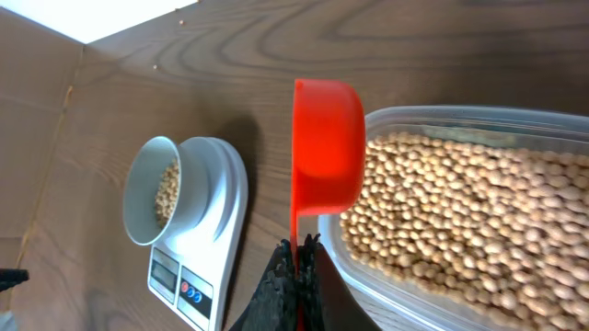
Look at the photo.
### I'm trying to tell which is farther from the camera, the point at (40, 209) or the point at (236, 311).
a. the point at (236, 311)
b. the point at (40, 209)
b

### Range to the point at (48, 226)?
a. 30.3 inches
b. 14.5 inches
a

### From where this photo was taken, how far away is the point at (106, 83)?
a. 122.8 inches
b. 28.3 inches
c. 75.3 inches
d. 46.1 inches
b

